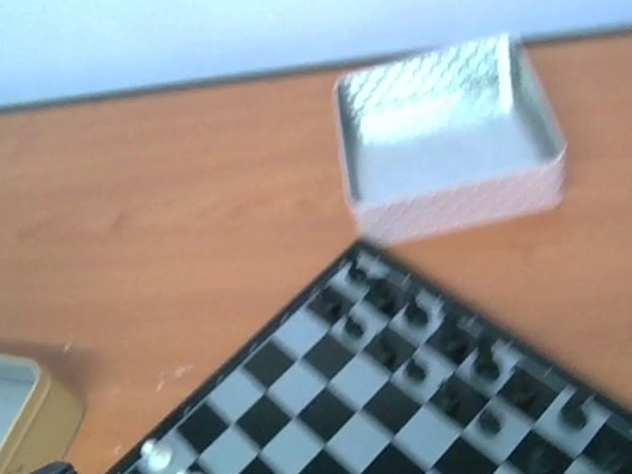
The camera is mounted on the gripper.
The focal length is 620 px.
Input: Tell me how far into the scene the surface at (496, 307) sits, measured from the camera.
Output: About 447mm.
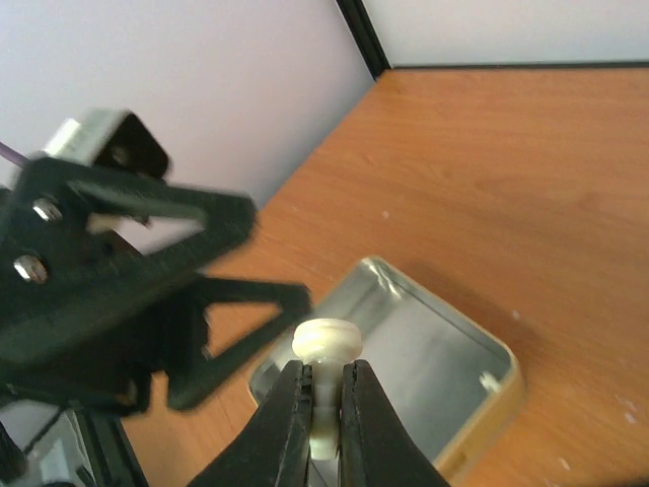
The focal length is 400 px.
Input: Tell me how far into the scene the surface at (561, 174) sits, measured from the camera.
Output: About 420mm.
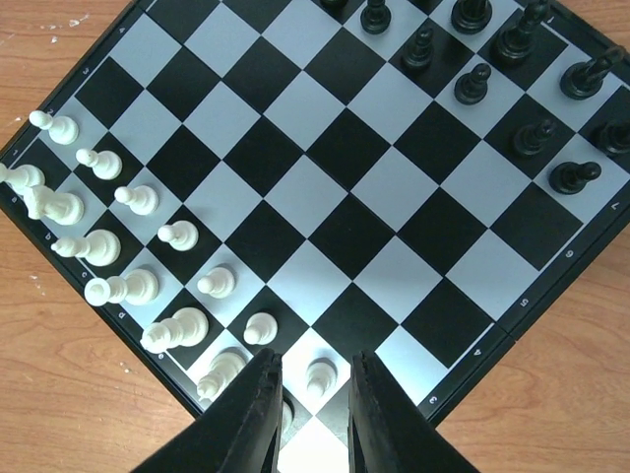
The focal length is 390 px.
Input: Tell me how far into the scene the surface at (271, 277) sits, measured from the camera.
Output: About 200mm.
